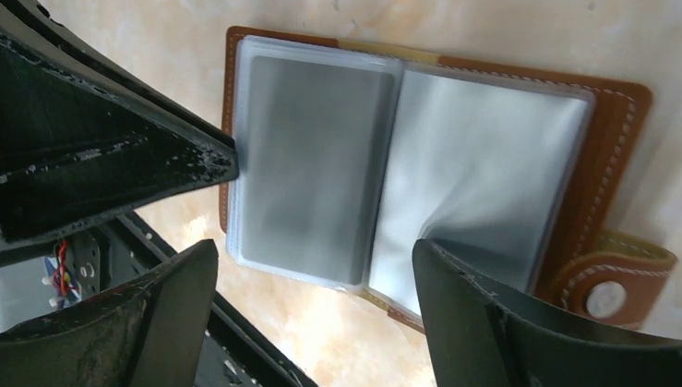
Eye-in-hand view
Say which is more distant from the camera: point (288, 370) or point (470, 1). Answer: point (288, 370)
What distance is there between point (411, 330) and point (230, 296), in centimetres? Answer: approx. 12.2 centimetres
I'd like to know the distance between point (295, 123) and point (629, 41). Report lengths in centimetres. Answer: approx. 10.3 centimetres
